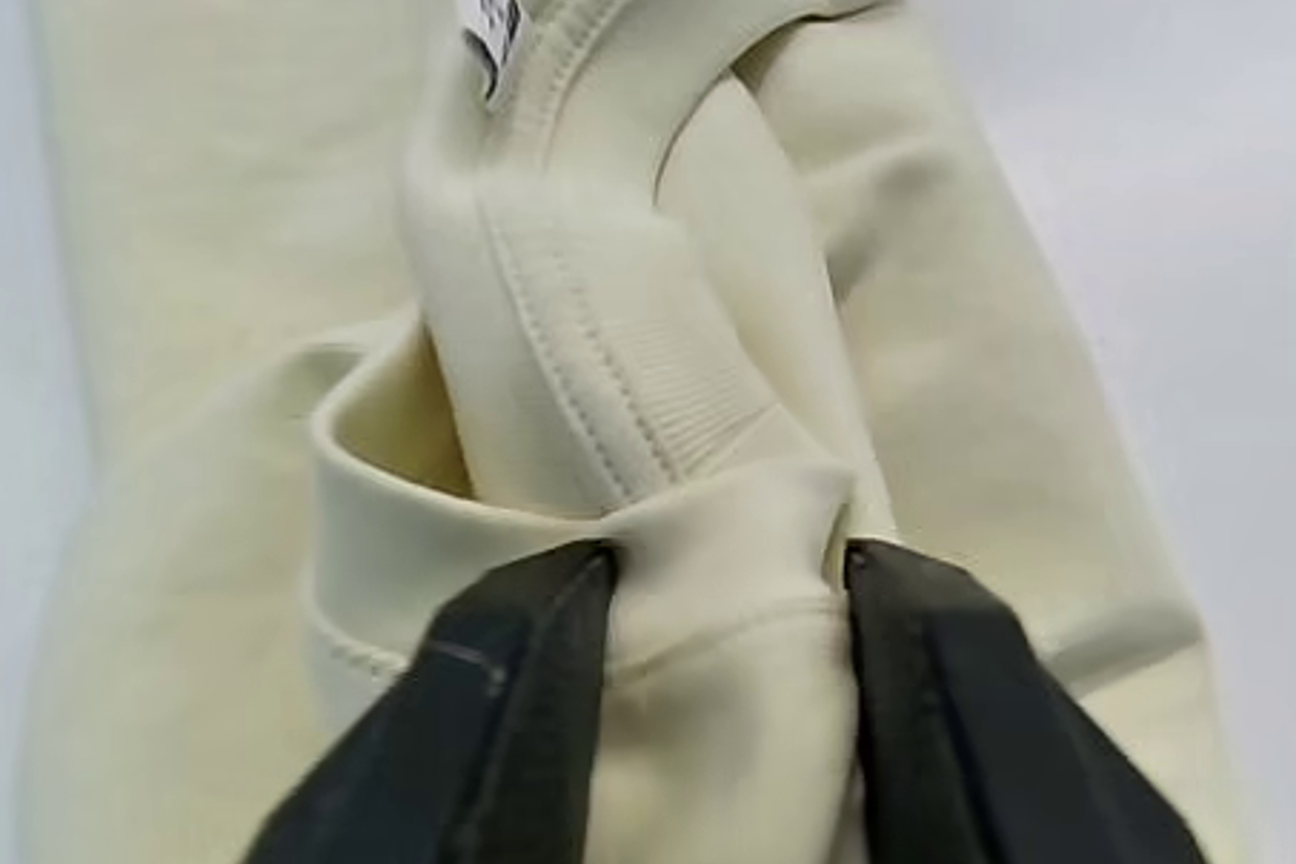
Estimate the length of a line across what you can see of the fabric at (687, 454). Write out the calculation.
True span ≈ 14.3 cm
Opposite edges: (111, 461), (1118, 450)
Apparent span = √((1118 − 111)² + (461 − 450)²) = 1007 px
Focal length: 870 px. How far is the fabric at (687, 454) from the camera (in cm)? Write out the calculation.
Distance from the camera = focal length × true span / apparent span = 870 × 14.3 / 1007 = 12.4 cm
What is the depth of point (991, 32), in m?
0.163
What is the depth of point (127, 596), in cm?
11.4
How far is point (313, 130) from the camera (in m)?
0.149
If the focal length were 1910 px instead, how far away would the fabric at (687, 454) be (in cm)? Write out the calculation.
Distance from the camera = focal length × true span / apparent span = 1910 × 14.3 / 1007 = 27.1 cm
